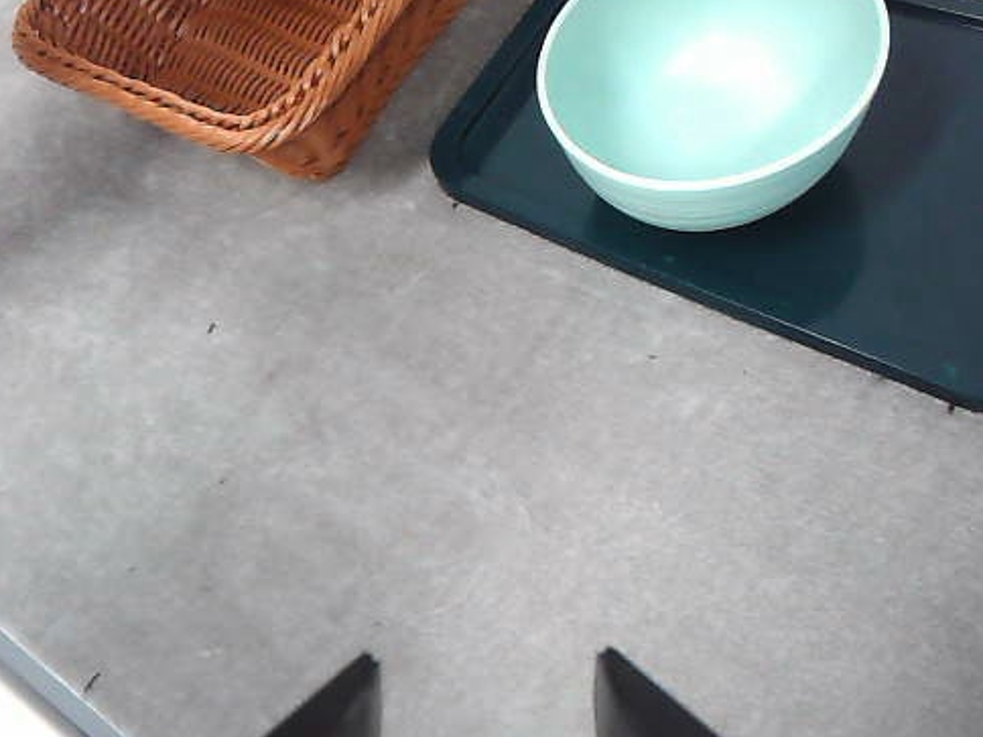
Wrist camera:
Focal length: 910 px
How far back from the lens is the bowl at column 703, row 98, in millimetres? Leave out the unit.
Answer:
378
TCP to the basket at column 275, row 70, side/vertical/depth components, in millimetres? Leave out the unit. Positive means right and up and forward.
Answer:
[-103, 89, 390]
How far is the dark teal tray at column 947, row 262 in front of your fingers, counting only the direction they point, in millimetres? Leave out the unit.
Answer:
226
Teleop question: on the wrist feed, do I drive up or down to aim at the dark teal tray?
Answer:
up
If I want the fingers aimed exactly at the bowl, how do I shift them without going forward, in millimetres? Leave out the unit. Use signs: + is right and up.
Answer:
[90, 75]
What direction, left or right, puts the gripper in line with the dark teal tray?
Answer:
right
